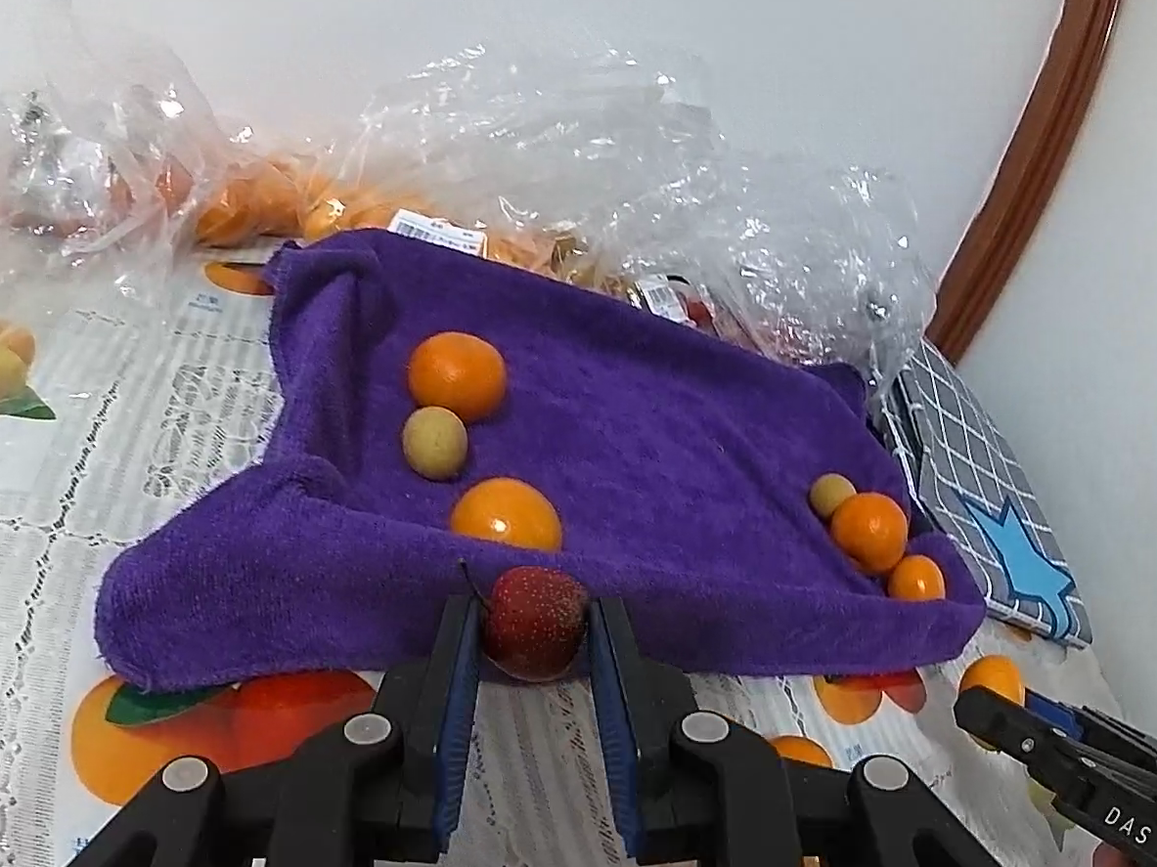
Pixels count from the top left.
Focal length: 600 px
the small orange @ <457, 371> distance from the large orange @ <870, 522> (mm):
207
the large orange @ <870, 522> z-depth (mm):
260
estimated width of the pale little fruit @ <435, 433> (mm):
23
the purple towel vs the pale little fruit @ <435, 433> nearer camera:
pale little fruit
